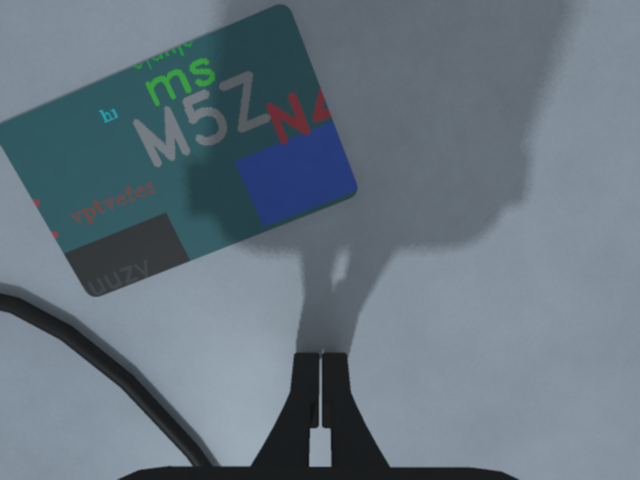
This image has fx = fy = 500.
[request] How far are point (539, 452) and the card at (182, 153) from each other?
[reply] 0.151 m.
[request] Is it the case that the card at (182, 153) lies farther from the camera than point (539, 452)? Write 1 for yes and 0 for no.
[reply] 0
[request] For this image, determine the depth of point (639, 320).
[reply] 0.157 m.
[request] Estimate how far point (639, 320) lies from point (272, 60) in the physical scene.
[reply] 0.136 m.
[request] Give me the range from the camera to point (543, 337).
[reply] 0.158 m.
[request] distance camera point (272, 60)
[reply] 0.132 m.
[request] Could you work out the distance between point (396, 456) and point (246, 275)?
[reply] 0.081 m.
